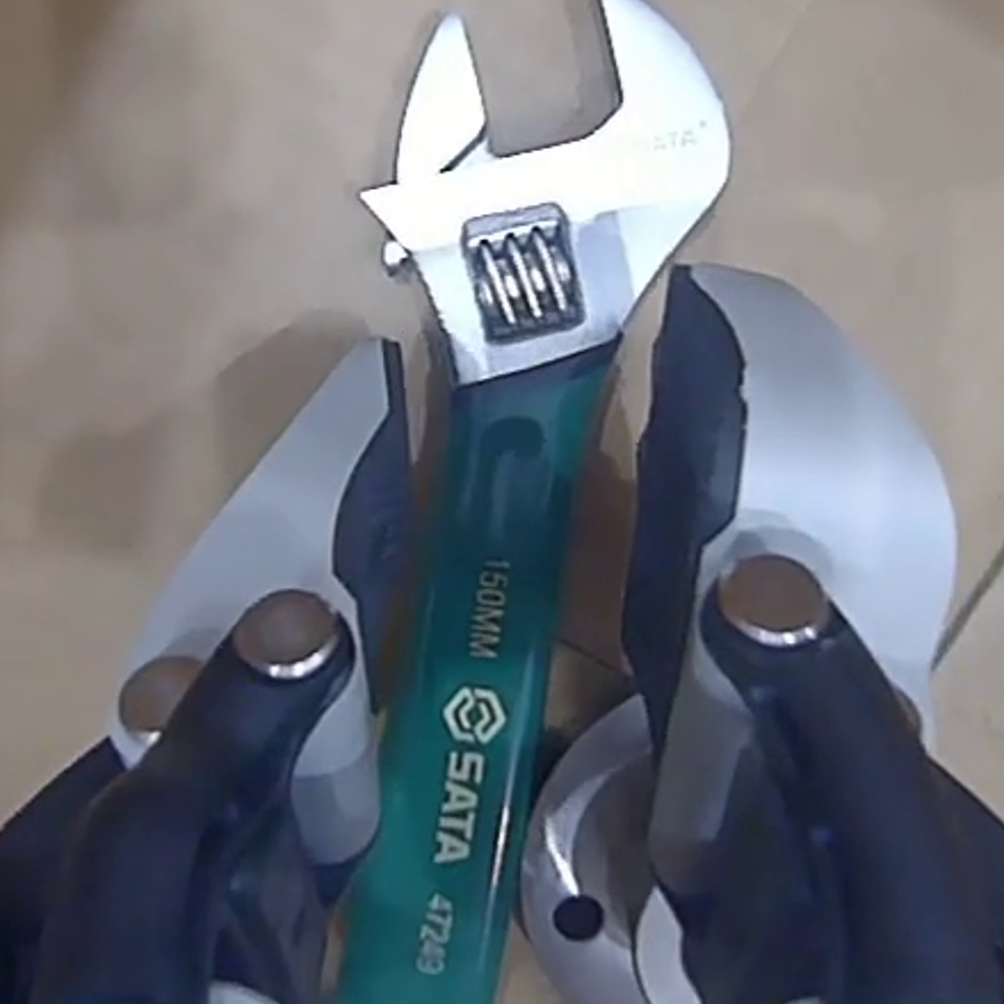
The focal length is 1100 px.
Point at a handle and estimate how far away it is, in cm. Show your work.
Location: (466, 729)
Endpoints: (402, 685), (541, 711)
Apparent size = sqrt((541 - 402)^2 + (711 - 685)^2) = 141 px
Real size: about 1.7 cm
Depth = focal length * real size / apparent size = 1100 * 1.7 / 141 = 13.3 cm
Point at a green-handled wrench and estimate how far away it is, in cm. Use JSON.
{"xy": [539, 252], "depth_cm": 13.0}
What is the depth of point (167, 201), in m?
0.135
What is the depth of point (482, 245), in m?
0.130
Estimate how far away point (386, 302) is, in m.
0.138
